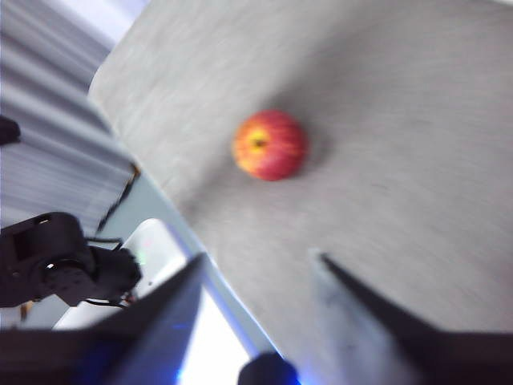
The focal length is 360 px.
The distance from the camera to the apple near (270, 144) is 354 mm.
The real width of the apple near (270, 144) is roughly 76 mm.
